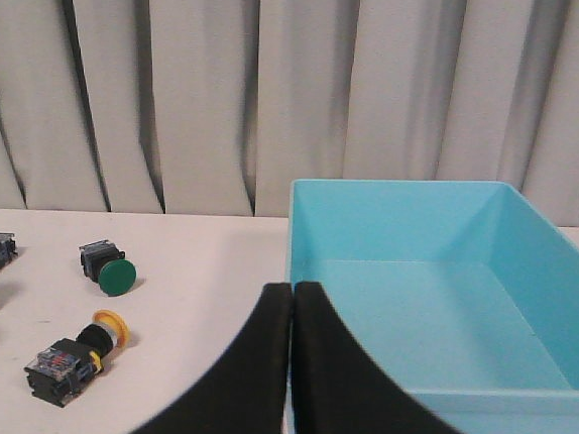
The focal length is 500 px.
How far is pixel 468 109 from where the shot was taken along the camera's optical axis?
597 mm

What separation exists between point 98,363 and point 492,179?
0.50 metres

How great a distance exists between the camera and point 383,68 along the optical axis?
576 mm

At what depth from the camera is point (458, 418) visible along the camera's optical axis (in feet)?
0.91

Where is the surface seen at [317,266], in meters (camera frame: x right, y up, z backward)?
(0.032, -0.057, -0.573)

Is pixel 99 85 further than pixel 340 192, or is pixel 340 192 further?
pixel 99 85

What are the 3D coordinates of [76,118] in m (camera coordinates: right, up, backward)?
(-0.278, 0.128, -0.648)

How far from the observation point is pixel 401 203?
0.55 metres

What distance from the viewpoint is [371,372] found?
78 mm

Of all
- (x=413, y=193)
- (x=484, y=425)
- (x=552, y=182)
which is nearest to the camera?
(x=484, y=425)

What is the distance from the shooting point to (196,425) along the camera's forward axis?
6.2cm

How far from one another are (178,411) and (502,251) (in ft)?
1.74

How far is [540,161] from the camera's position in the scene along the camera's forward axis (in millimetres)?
633

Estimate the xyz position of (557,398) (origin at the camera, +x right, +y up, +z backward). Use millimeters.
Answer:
(141, -95, -267)

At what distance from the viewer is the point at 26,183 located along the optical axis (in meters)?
0.71

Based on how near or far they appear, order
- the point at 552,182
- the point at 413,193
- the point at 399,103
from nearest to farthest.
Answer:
1. the point at 413,193
2. the point at 399,103
3. the point at 552,182

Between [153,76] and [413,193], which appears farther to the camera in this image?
[153,76]

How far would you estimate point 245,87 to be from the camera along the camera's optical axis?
62.3 cm

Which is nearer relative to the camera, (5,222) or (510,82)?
(510,82)

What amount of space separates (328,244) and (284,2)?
276mm

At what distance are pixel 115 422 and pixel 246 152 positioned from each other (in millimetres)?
384

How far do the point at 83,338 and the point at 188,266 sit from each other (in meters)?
0.18

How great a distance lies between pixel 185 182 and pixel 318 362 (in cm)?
62.4
